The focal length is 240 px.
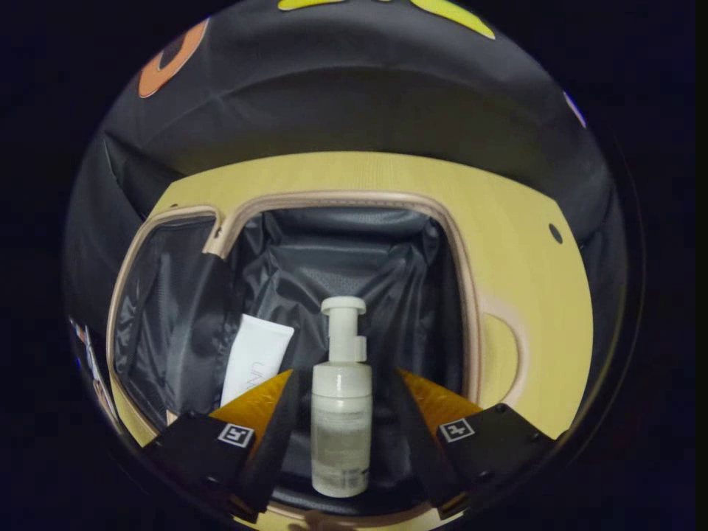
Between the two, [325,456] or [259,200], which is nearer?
[325,456]

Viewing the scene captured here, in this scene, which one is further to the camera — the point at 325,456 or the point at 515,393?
the point at 515,393

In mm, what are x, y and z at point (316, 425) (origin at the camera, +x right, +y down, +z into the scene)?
(-20, 105, 111)

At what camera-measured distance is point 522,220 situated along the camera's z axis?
0.319m

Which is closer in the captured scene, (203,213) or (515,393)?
(515,393)

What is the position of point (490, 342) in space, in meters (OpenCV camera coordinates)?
(0.148, 0.088, 0.218)

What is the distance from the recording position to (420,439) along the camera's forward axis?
0.230 ft

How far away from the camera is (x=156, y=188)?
36.5 centimetres

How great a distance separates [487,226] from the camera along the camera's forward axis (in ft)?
0.999

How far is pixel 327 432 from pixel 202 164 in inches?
20.73

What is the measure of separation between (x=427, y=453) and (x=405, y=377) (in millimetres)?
71

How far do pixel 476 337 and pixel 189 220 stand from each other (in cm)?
35.8

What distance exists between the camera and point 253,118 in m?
0.345

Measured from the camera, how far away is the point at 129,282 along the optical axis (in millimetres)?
221

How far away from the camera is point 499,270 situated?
0.266 m

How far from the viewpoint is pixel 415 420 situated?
0.276ft

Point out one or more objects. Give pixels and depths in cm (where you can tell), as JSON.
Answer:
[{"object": "suitcase", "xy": [471, 294], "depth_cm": 16.8}, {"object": "pump bottle", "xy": [340, 428]}]

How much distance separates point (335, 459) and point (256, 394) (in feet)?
0.212
